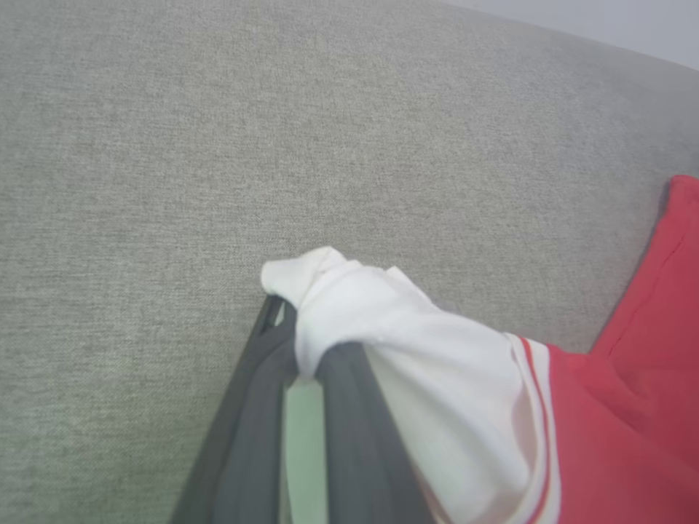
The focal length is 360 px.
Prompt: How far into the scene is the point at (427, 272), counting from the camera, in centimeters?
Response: 17.7 cm

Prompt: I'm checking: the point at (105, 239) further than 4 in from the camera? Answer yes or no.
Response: Yes

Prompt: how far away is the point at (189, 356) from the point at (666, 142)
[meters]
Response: 0.395 m

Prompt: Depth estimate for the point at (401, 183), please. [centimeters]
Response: 19.7 cm

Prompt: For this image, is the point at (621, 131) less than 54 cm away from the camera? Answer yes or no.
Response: Yes

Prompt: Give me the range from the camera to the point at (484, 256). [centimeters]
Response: 19.1 cm

